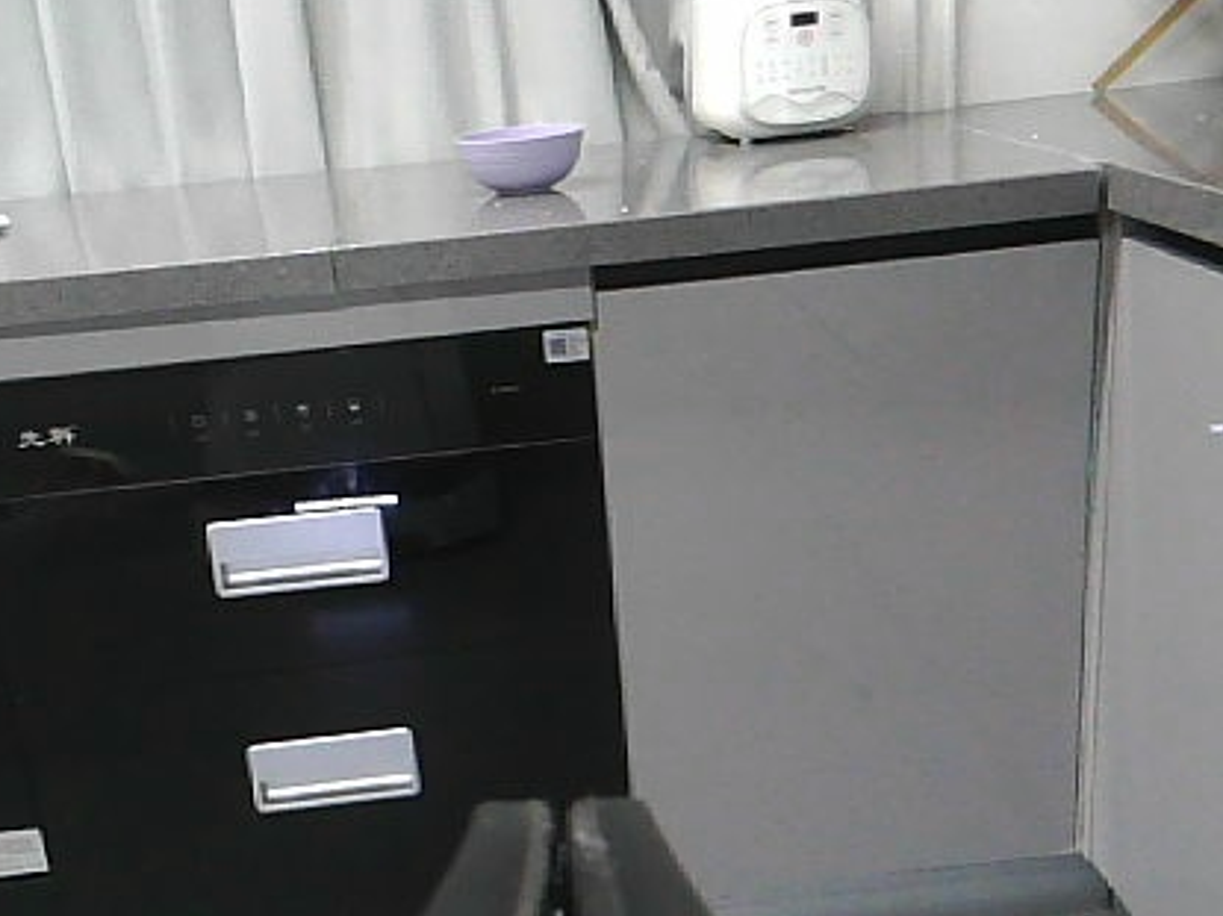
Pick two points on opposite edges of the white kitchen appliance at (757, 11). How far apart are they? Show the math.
Actual span ≈ 20.4 cm
Edge pixels: (691, 11), (867, 11)
Span in the image = 867 − 691 = 176 px
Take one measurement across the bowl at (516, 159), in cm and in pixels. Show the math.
Actual span ≈ 11.2 cm
Edge pixels: (464, 159), (576, 159)
Span in the image = 576 − 464 = 112 px
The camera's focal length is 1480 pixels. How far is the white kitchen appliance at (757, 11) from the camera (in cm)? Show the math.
Distance from the camera = focal length × actual span ÷ span in the image = 1480 × 20.4 ÷ 176 = 171.5 cm
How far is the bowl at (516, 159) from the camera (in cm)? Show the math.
Distance from the camera = focal length × actual span ÷ span in the image = 1480 × 11.2 ÷ 112 = 148.0 cm
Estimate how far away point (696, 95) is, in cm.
179.2
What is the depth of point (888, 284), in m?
1.340
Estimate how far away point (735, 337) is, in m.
1.353
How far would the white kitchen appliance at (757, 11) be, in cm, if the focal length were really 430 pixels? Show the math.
Distance from the camera = focal length × actual span ÷ span in the image = 430 × 20.4 ÷ 176 = 49.8 cm
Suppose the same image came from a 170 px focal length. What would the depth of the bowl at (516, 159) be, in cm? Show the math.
Distance from the camera = focal length × actual span ÷ span in the image = 170 × 11.2 ÷ 112 = 17.0 cm
